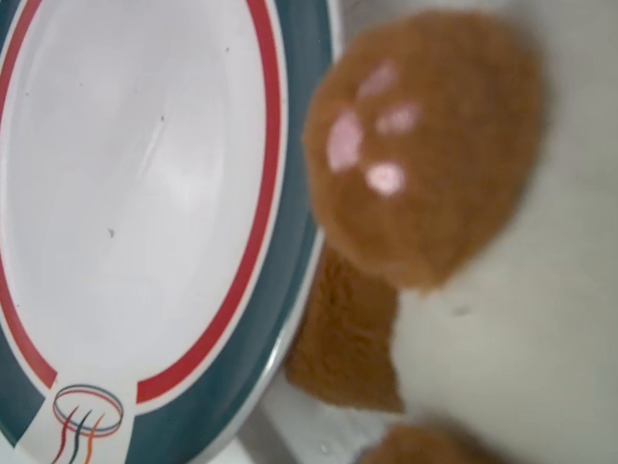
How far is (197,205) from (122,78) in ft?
0.154

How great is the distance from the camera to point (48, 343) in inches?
5.61

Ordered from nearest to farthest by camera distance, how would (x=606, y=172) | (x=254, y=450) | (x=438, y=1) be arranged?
(x=606, y=172) < (x=438, y=1) < (x=254, y=450)

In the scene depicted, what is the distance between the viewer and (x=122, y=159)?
128 mm

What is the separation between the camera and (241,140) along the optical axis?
105mm

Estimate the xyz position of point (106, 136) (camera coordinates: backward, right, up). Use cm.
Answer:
(-13.3, -6.2, 2.7)

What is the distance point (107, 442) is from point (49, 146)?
0.308 ft

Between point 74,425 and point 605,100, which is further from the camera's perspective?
point 74,425

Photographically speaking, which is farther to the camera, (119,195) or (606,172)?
(119,195)

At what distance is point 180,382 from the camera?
0.361 feet

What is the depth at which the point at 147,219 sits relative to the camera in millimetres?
122

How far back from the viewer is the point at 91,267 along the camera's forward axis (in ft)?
0.441

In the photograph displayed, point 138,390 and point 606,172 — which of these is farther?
point 138,390

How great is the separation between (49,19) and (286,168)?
0.115 meters

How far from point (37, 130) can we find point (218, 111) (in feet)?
0.283

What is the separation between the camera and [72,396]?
13.2 cm

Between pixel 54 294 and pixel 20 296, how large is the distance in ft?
0.063

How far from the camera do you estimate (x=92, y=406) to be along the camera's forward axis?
0.417ft

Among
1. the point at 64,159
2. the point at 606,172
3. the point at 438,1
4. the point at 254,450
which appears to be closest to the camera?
the point at 606,172

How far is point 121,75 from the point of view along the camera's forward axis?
12.9 cm

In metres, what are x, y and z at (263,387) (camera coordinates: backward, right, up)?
(-0.086, -0.009, -0.027)

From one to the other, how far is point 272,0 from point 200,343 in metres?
0.073

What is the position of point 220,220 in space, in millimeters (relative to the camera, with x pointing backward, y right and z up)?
(-108, -22, 3)
